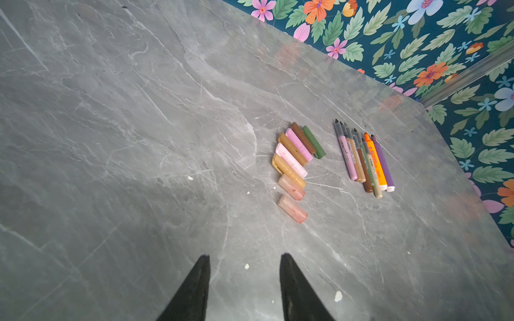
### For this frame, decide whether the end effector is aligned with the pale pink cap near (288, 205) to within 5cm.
Nope.

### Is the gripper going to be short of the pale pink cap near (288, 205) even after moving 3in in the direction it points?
Yep.

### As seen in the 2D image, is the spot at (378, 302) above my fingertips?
Nope.

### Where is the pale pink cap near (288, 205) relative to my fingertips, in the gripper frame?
5.3cm to the right / 5.6cm down / 11.4cm forward.

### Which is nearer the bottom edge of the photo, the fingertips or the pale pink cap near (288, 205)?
The fingertips.

